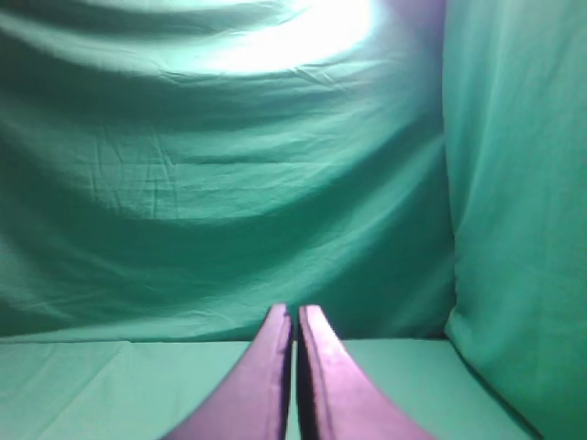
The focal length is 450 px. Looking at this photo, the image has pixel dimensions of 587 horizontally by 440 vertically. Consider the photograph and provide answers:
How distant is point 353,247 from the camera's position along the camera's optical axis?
2.383 feet

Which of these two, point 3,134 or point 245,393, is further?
point 3,134

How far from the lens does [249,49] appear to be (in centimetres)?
69.3

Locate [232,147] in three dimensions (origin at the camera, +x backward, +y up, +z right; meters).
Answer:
(-0.717, 0.090, -0.101)

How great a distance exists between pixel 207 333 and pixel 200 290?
75 millimetres

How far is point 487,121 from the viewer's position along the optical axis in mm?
548

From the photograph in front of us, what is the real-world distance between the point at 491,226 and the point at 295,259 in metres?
0.314

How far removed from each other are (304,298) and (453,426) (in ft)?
0.995

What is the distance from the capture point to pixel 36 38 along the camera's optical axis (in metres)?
0.688

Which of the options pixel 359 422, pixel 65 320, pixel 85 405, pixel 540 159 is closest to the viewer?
pixel 359 422

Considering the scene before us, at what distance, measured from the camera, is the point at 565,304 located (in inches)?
16.25

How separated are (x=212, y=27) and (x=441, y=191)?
43.9 cm

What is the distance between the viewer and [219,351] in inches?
28.33

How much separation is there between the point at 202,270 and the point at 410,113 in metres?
0.426

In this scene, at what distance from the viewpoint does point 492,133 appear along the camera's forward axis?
0.539 meters

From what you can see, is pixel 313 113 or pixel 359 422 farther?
pixel 313 113

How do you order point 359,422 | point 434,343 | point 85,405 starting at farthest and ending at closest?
point 434,343 > point 85,405 > point 359,422

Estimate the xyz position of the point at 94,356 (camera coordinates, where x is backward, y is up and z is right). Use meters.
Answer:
(-0.737, -0.248, -0.327)

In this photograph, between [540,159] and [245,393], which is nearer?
[245,393]

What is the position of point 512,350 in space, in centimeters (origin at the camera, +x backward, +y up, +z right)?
(-50.7, -16.5, 24.2)

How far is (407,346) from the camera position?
698 mm

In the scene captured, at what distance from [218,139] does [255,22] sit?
18.8 centimetres

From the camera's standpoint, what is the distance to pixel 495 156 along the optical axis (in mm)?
537
